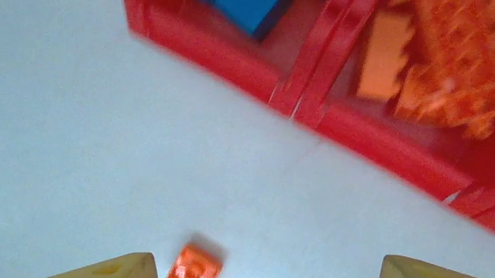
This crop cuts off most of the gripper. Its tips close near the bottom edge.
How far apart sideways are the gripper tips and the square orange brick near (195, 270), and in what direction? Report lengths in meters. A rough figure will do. left by 0.05
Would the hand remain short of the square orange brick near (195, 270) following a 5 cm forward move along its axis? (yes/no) Yes.
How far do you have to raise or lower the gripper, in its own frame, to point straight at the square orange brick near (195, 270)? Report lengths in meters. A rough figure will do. down by 0.12
